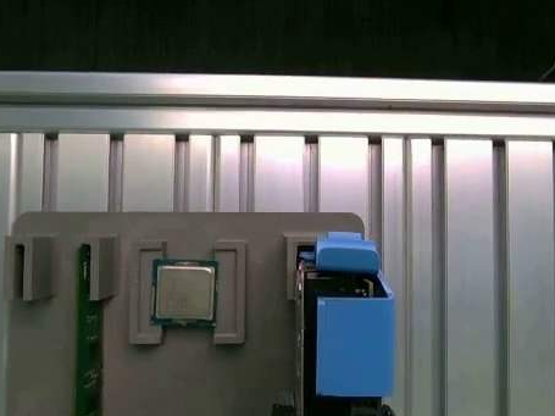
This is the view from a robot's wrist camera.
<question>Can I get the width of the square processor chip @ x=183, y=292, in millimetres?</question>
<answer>35</answer>
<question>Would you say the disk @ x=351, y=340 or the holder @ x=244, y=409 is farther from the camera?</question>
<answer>holder</answer>
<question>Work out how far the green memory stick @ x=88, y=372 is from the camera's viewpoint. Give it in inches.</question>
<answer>10.4</answer>
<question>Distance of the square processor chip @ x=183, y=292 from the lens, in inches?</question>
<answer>10.7</answer>
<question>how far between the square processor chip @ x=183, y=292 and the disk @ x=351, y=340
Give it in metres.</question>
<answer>0.165</answer>
